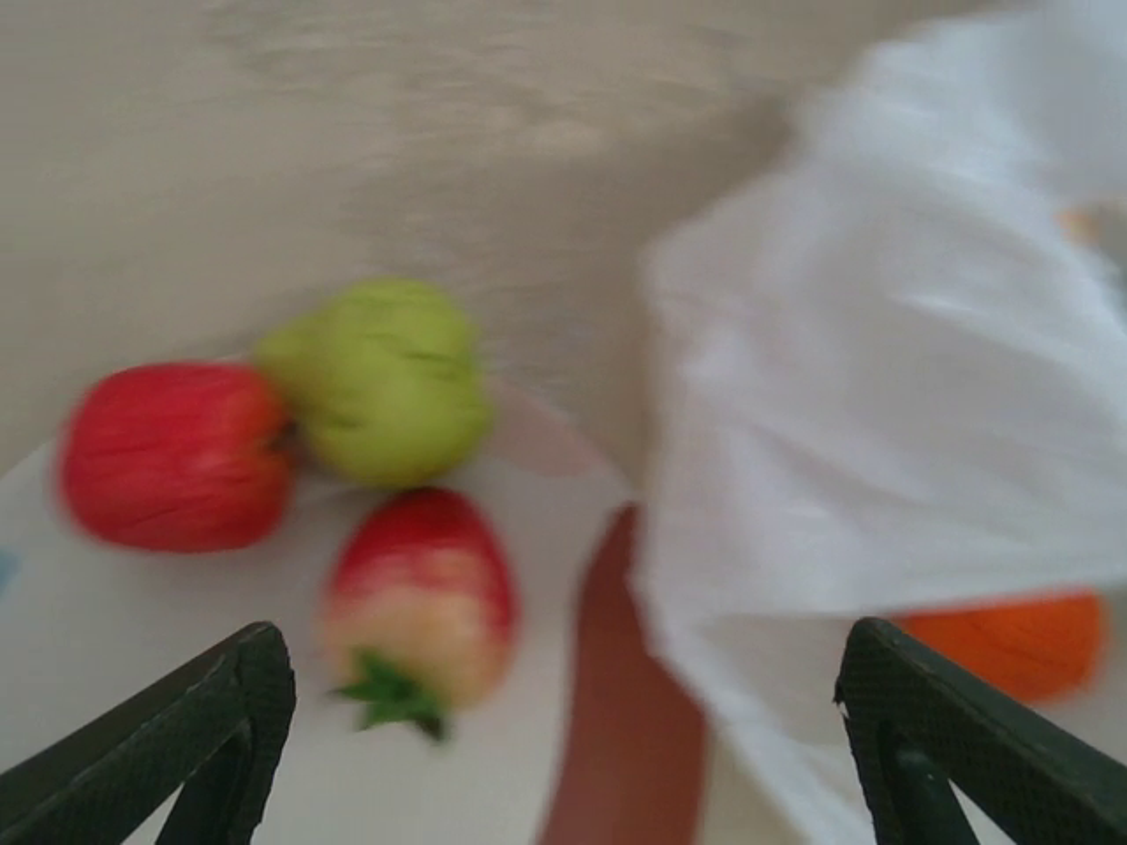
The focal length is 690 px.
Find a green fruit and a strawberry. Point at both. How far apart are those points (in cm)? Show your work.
Green fruit: pixel (377, 370), depth ≈ 19.9 cm
Strawberry: pixel (419, 611), depth ≈ 18.5 cm
Gap in the image plane ≈ 6.8 cm
Depth gap = 19.9 - 18.5 = 1.4 cm
Total distance = √(gap in the image plane² + depth gap²) = √(6.8² + 1.4²) = 6.9 cm
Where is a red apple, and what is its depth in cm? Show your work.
Pixel: (178, 458)
Edges: (176, 363), (176, 551)
Size in the image = 551 - 363 = 188 px
Actual size ≈ 5.5 cm
Depth = focal length × actual size / size in the image = 690 × 5.5 / 188 = 20.2 cm
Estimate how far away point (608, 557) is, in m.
0.25
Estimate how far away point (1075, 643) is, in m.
0.22
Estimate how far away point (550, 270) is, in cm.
31.1
